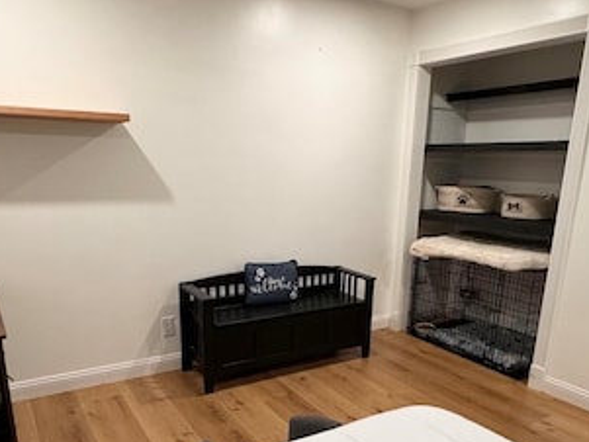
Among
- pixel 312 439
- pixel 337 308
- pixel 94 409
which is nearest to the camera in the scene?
pixel 312 439

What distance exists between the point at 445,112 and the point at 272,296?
220 centimetres

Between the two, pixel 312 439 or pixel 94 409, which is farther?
pixel 94 409

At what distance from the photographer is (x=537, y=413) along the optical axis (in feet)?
9.29

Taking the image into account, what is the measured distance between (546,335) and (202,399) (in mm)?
2300

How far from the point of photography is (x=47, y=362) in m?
2.95

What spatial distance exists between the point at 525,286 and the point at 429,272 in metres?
0.85

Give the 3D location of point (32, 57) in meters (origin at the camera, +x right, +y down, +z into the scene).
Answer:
(-1.39, -0.82, 2.86)

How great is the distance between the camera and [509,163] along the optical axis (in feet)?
13.8

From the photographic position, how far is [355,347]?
12.3ft

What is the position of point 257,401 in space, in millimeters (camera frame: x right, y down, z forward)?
(-229, 1141, 2915)

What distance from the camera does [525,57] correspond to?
4.17 m

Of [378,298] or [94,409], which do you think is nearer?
[94,409]

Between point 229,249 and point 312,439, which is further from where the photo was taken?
point 229,249

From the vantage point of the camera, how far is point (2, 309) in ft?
9.16

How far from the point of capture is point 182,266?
3366 millimetres

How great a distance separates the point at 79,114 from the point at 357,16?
2189 mm

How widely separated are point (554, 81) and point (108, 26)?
2.93 metres

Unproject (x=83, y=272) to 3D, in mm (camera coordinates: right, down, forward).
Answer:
(-1292, 350, 3047)

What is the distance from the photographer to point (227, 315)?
3243 mm

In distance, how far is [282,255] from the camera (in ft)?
12.3

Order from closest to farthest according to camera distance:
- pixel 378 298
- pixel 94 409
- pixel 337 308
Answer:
pixel 94 409, pixel 337 308, pixel 378 298

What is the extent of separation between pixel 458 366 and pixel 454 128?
6.82 feet
